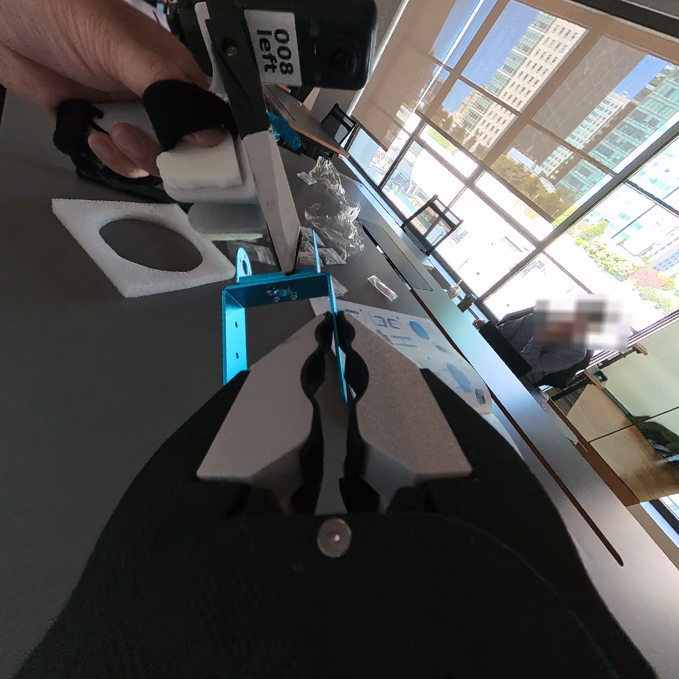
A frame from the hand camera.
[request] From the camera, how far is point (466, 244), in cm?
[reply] 363.0
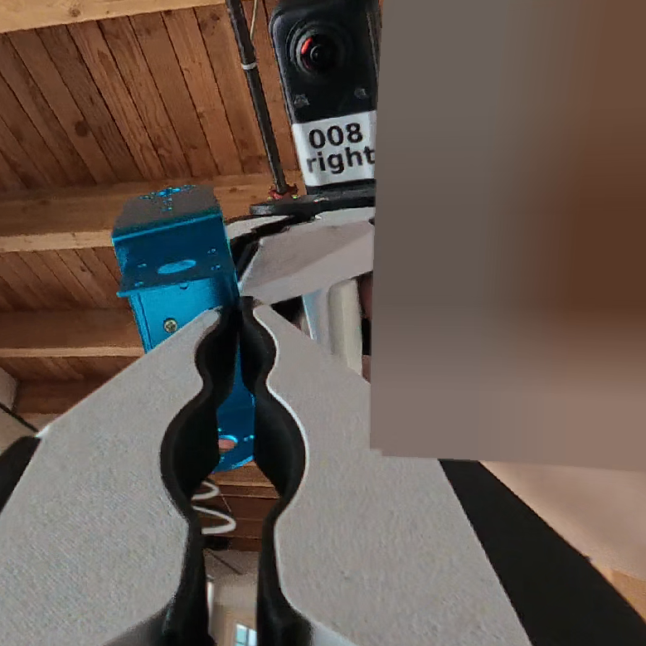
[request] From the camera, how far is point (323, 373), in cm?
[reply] 10.9
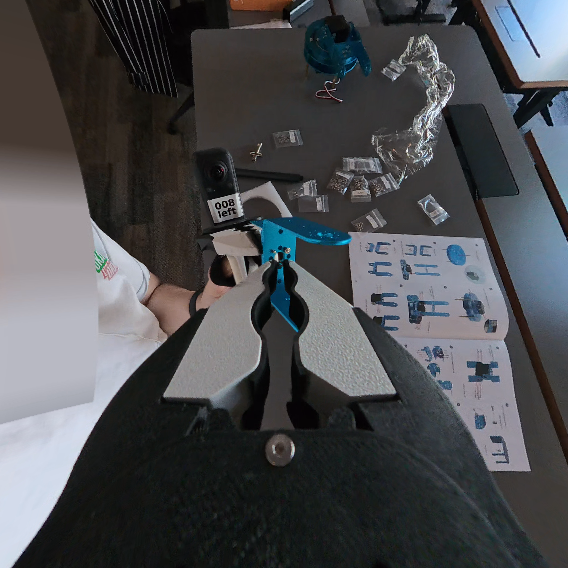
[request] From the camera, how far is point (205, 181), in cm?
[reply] 27.1
